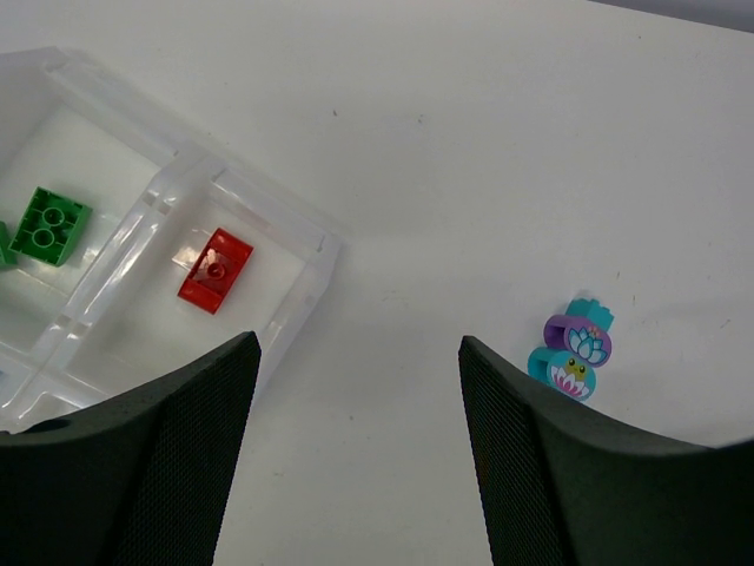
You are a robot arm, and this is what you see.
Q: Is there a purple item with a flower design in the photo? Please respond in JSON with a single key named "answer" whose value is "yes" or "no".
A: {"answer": "yes"}
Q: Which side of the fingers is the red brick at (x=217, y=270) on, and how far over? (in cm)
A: 11.8 centimeters left
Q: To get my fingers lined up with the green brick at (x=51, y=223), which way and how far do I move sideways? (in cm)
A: 22.4 centimeters left
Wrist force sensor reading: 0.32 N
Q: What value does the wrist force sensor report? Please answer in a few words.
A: 0.32 N
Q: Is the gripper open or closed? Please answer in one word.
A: Open
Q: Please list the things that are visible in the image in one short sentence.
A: The image shows green and red toy bricks in a clear divided container, purple and teal toy pieces on a pale surface, and two dark gripper fingers.
